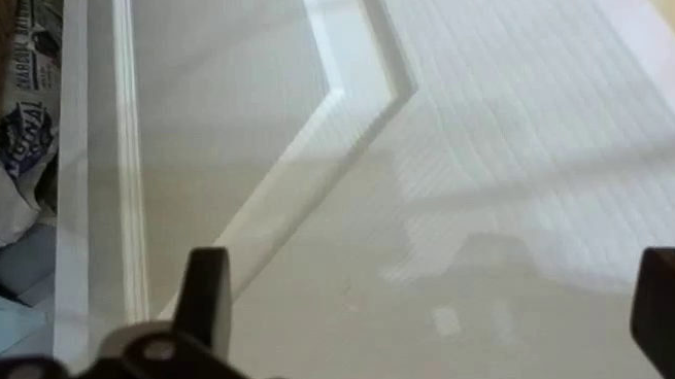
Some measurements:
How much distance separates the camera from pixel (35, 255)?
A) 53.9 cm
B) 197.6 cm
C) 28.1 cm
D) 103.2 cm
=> D
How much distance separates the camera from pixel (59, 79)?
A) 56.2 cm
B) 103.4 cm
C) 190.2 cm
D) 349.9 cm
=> B
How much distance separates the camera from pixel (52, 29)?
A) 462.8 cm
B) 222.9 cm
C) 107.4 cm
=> C
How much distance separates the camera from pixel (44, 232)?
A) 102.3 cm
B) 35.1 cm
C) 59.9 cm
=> A
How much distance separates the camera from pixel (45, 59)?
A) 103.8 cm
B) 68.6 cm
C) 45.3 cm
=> A
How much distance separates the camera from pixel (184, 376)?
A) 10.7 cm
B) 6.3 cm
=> A
